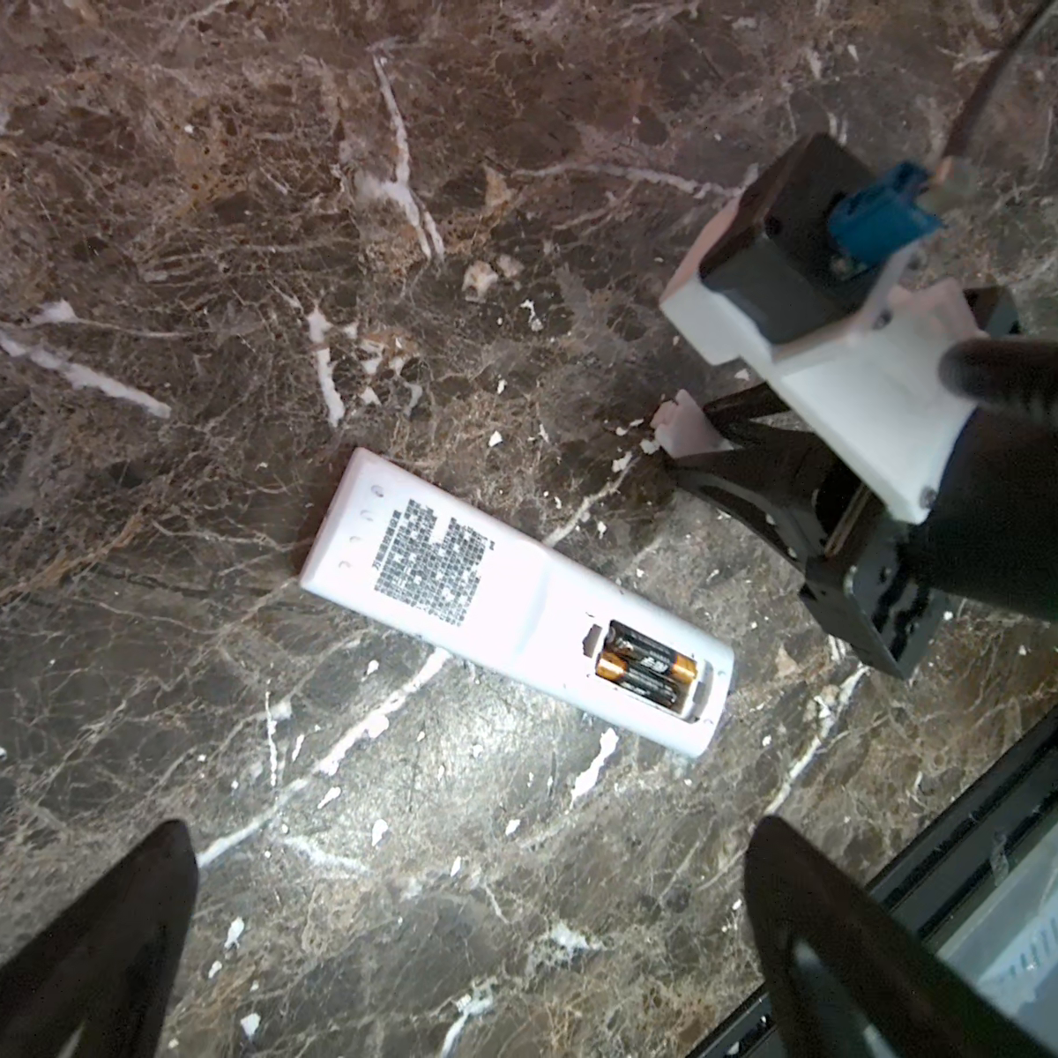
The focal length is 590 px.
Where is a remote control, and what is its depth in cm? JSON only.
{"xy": [497, 596], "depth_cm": 21.6}
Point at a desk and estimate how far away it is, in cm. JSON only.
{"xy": [3, 459], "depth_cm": 18.0}
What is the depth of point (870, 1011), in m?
0.07
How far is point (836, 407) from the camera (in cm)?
15.3
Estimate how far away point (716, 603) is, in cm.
27.7
